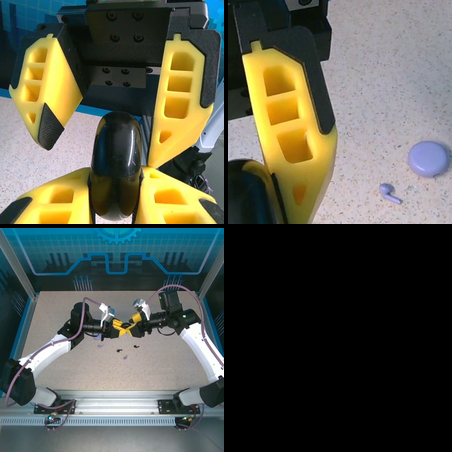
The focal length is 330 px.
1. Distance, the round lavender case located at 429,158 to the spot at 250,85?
36.1 cm
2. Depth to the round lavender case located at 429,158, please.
43.1 cm
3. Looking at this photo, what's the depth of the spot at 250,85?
10.6 cm
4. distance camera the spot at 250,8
11.7 cm
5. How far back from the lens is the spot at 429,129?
48.1 cm
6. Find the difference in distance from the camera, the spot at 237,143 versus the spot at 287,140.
42.0 cm
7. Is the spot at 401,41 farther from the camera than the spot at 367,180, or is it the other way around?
the spot at 401,41
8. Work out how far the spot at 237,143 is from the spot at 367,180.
22.3 cm
